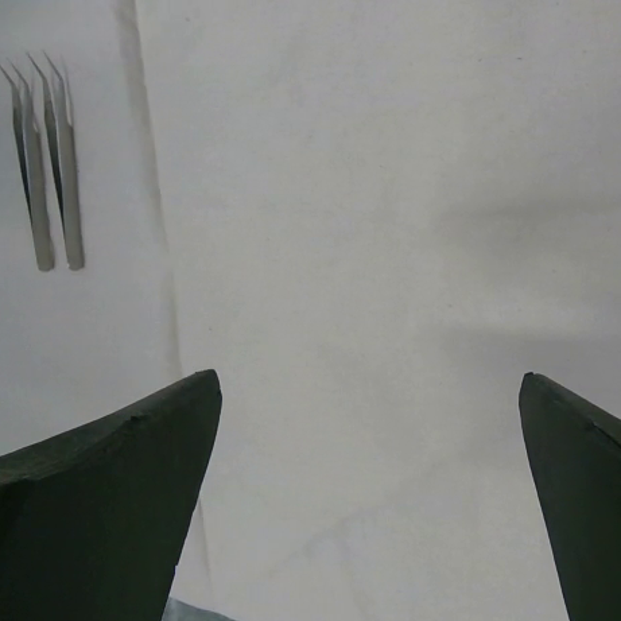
Straight-line range from the fingertips to the tweezers seen at (x=27, y=135): 29.3 cm.
